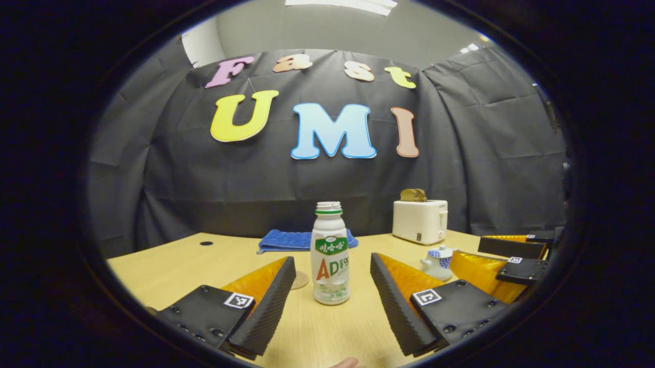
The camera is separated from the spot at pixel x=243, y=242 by 57.7 cm.
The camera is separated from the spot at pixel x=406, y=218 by 56.4 cm.
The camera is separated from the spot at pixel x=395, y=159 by 72.1 cm.
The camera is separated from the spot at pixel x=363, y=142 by 69.8 cm.
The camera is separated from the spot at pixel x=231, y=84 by 65.6 cm.
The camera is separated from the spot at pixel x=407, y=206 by 56.1 cm.
